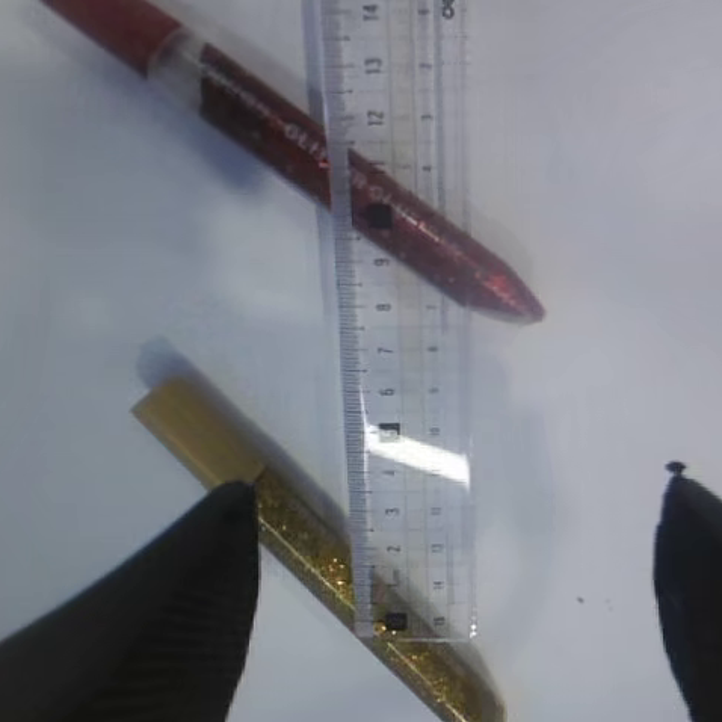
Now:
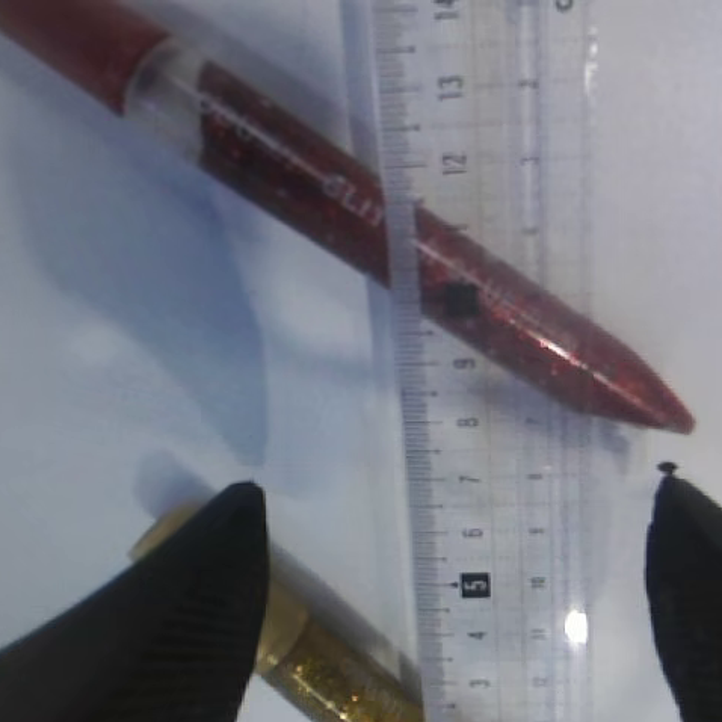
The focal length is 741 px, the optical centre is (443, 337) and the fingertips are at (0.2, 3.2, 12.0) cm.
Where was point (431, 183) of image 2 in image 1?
[359, 131]
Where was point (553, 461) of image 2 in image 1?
[446, 338]
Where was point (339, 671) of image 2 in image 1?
[287, 508]
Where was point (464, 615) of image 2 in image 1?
[381, 456]
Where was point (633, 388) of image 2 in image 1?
[502, 287]
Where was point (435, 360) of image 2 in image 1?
[361, 259]
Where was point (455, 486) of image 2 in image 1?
[375, 356]
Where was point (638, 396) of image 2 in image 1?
[505, 293]
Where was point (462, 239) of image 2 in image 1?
[381, 172]
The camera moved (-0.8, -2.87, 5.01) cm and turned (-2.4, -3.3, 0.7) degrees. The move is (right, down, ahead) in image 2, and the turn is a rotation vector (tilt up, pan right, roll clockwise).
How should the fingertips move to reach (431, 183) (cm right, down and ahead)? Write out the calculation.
In image 1: (359, 131)
Lens distortion: small
Without the rotation = (359, 131) rotated by (2.4, 3.3, -0.7) degrees = (398, 99)
Shift in y = 99 - 183 = -84 px
Pixels from centre = 99 - 337 = -238 px
Depth = (focal length * move down - pixels from centre * move ahead) / shift = (741 * (-2.87) - (-238) * 5.01) / (-84) = (-2126.67 - (-1192.38)) / (-84) = -934.29 / (-84) = 11.1 cm
Right of the camera = (x - centre x) * depth / focal length = (431 - 443) * 11.1 / 741 = -0.2 cm
Down from the camera = (y - centre y) * depth / focal length = (183 - 337) * 11.1 / 741 = -2.3 cm
From the fingertips = (right, down, depth) - fingertips = (-0.2, -2.3, 11.1) - (0.2, 3.2, 12.0) = (-0.4, -5.5, -0.9) cm
Between the fingers? no
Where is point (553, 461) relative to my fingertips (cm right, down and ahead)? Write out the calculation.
In image 1: (446, 338)
Lens distortion: small
Without the rotation = (446, 338) rotated by (2.4, 3.3, -0.7) degrees = (489, 307)
Shift in y = 307 - 461 = -154 px
Pixels from centre = 307 - 337 = -30 px
Depth = (focal length * move down - pixels from centre * move ahead) / shift = (741 * (-2.87) - (-30) * 5.01) / (-154) = (-2126.67 - (-150.3)) / (-154) = -1976.37 / (-154) = 12.8 cm
Right of the camera = (x - centre x) * depth / focal length = (553 - 443) * 12.8 / 741 = 1.9 cm
Down from the camera = (y - centre y) * depth / focal length = (461 - 337) * 12.8 / 741 = 2.1 cm
From the fingertips = (right, down, depth) - fingertips = (1.9, 2.1, 12.8) - (0.2, 3.2, 12.0) = (1.7, -1.1, 0.8) cm
Between the fingers? maybe
